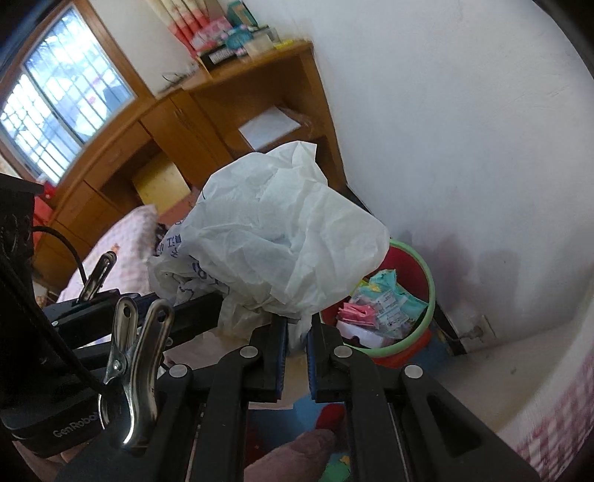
Checking: how far is the red trash bin at (412, 297) from my camera right now, in inches? Just the number.
Answer: 15
Along the viewing direction, how far away is the spot at (215, 113), in inches? Just the number.
Answer: 35
The spot at (168, 170) is it farther from camera than the spot at (136, 260)?
Answer: Yes
How far from the camera would you say the spot at (114, 247) is, in inches? Just the number.
Answer: 28
Which is closer to the camera if you compare the spot at (237, 228) and the spot at (457, 108)?
Answer: spot at (237, 228)
